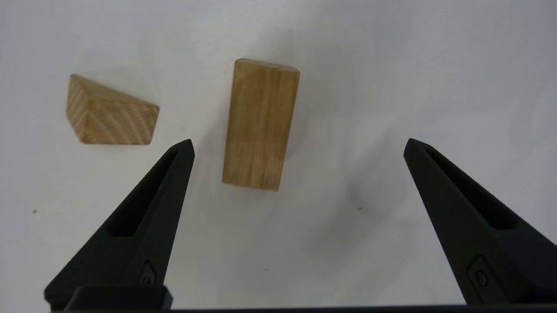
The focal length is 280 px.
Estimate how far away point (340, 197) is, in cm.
17.8
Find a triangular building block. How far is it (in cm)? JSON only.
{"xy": [109, 111], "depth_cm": 13.8}
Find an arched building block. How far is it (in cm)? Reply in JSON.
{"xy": [261, 124], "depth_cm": 13.0}
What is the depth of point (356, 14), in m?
0.139
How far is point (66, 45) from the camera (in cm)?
14.3
